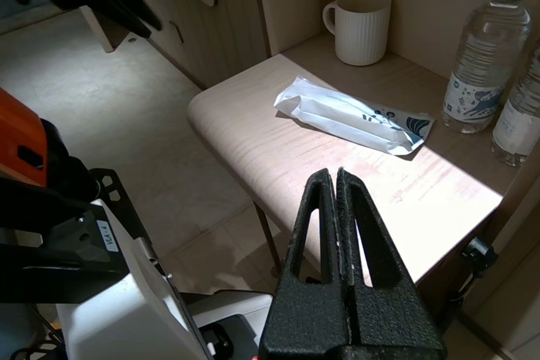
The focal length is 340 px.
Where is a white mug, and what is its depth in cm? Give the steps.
Location: (358, 28)
Opposite edges: (332, 32), (387, 32)
Span in the image = 387 - 332 = 55 px
Actual span ≈ 9.9 cm
Depth = focal length × actual span / span in the image = 340 × 9.9 / 55 = 61.2 cm
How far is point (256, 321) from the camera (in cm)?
90.2
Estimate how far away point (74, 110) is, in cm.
226.9
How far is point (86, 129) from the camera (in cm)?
211.7
